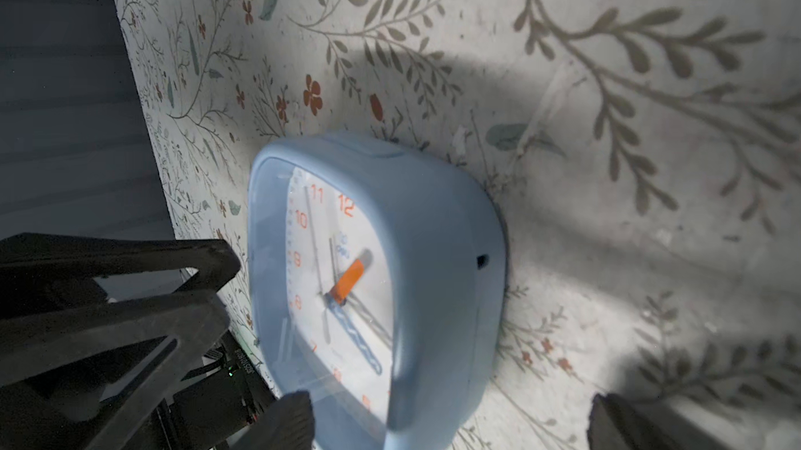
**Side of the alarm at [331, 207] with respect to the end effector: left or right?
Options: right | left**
left

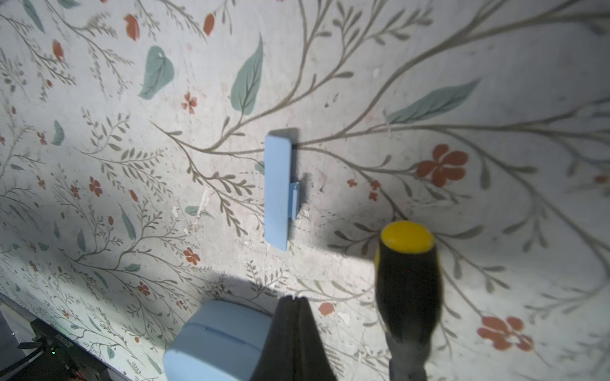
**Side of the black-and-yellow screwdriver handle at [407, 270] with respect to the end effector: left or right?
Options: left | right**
right

